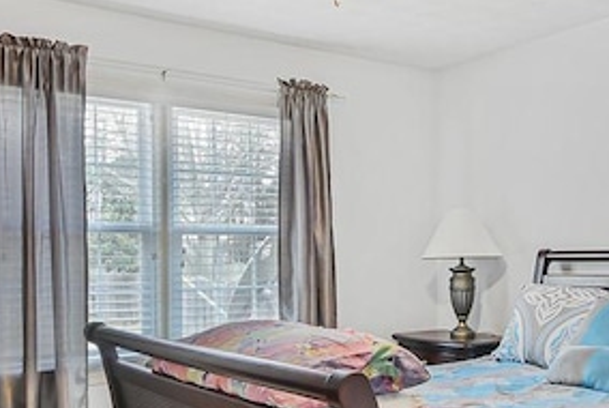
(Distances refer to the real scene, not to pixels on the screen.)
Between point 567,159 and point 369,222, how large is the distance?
130cm

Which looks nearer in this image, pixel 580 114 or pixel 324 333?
pixel 324 333

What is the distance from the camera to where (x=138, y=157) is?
402 cm

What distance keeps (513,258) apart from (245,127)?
1802 mm

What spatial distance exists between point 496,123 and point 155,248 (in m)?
2.22

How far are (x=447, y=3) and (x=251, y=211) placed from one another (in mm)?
1583

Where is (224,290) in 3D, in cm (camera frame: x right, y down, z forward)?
(-45, 50, 422)

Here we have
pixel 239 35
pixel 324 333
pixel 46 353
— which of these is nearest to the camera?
pixel 324 333

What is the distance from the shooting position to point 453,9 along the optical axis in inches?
151

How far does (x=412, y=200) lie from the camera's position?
195 inches

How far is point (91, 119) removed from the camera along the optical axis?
12.8ft

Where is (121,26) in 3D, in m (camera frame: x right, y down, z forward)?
(-0.94, -0.91, 4.00)

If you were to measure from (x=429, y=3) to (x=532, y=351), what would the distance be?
179 cm

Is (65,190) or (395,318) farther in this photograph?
(395,318)

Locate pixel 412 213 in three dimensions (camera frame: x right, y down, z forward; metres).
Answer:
(0.74, 0.07, 4.95)

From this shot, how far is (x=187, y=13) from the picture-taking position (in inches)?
158

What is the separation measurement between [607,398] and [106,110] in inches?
110

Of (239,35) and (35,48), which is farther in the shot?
(239,35)

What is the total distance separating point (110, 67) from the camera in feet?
12.8

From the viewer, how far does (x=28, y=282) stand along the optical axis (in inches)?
136

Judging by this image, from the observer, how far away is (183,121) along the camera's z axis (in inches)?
164

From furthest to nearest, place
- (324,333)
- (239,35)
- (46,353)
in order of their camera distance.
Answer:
(239,35) > (46,353) > (324,333)

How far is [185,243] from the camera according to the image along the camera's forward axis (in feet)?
13.5
